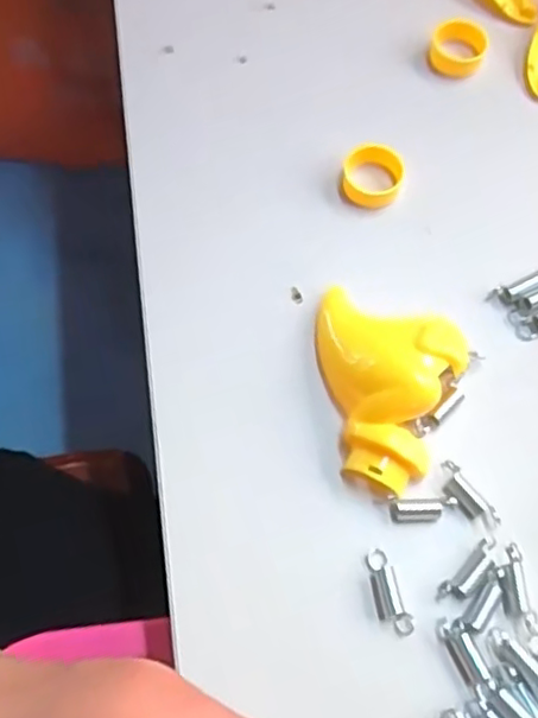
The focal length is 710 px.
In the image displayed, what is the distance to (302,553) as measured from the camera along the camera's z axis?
0.815ft

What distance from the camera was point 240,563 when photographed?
246 millimetres

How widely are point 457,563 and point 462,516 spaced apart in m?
0.016

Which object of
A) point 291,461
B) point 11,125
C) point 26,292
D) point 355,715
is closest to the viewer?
point 355,715

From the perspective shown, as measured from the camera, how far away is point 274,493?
255mm

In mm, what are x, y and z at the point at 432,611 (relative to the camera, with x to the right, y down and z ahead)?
(55, 85, 242)

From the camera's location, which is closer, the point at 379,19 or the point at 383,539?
the point at 383,539

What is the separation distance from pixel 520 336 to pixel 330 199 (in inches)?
3.83

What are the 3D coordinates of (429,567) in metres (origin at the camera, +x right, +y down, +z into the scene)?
(0.056, 0.073, 0.248)

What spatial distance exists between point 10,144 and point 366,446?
104.0 centimetres

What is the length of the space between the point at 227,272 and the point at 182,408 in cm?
5.9

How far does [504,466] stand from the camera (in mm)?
265

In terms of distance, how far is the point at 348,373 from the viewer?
258mm

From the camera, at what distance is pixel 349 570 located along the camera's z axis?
247mm

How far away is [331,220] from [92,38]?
69.5 cm

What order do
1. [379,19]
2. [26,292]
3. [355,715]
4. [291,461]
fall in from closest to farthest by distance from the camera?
[355,715]
[291,461]
[379,19]
[26,292]

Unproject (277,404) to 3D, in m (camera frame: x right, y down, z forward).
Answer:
(0.003, 0.017, 0.266)

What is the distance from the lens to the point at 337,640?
0.786ft

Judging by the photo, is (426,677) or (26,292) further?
(26,292)

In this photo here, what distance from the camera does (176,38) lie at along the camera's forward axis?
1.070 ft

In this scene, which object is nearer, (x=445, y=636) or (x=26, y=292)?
(x=445, y=636)

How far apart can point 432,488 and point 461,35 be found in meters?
0.210

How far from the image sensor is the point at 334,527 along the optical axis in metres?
0.253
